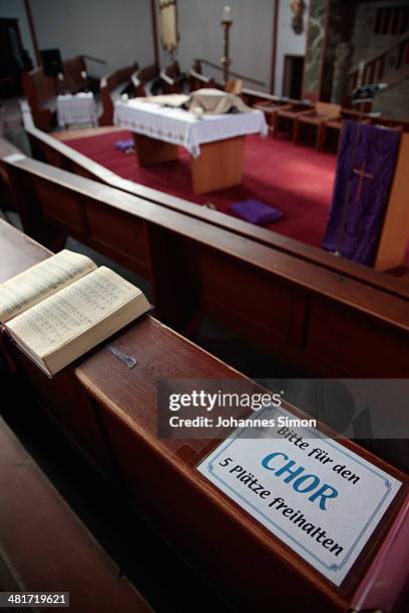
Q1. Looking at this photo, what's the depth of the white sign? Give it in centimetres. Return JSON.
A1. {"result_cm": 57.9}

Q2. Where along the depth axis is the book page at (71, 311), counting from the camera? Give it in centimetres. Return JSON.
A2. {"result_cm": 69.3}

